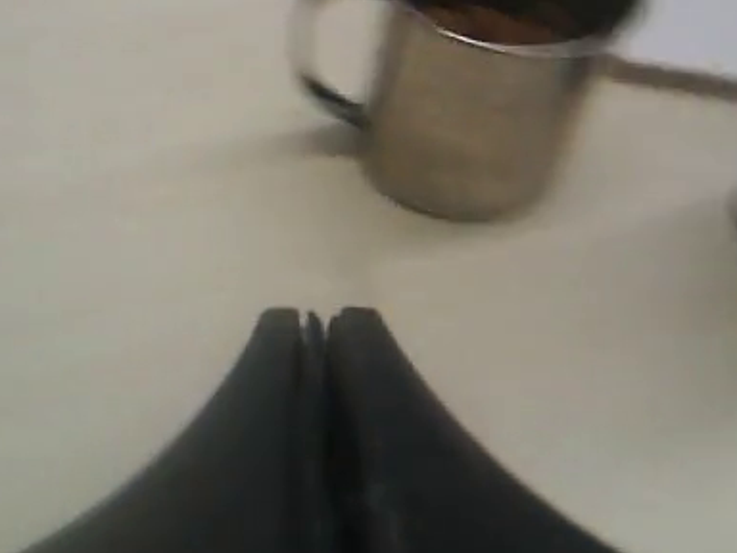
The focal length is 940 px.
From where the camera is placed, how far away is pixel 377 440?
86 millimetres

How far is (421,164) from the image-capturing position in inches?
11.60

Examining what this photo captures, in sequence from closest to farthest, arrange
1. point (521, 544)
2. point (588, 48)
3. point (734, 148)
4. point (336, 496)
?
point (521, 544) < point (336, 496) < point (588, 48) < point (734, 148)

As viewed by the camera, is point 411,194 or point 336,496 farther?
point 411,194

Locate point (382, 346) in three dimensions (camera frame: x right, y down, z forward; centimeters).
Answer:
(0.2, 0.8, 10.6)

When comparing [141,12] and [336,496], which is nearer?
[336,496]

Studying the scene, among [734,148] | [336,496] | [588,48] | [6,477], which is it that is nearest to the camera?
[336,496]

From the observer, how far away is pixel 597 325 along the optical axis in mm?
288

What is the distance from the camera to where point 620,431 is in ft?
0.88

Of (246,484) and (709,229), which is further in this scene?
(709,229)

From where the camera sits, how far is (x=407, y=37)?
0.26 m

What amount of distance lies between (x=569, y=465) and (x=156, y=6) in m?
0.23

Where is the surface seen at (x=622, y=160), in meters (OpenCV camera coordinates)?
(0.090, -0.041, 0.335)

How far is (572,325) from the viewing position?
0.29 metres

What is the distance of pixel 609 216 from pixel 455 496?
0.831 ft

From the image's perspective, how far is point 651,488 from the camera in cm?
25.8

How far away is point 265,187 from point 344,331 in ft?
0.68

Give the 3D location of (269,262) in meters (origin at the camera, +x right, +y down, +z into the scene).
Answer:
(-0.031, -0.004, 0.292)

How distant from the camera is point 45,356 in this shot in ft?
0.87

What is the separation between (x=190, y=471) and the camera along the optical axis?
0.257 feet

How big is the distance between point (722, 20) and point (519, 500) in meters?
0.36

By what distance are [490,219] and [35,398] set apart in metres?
0.15
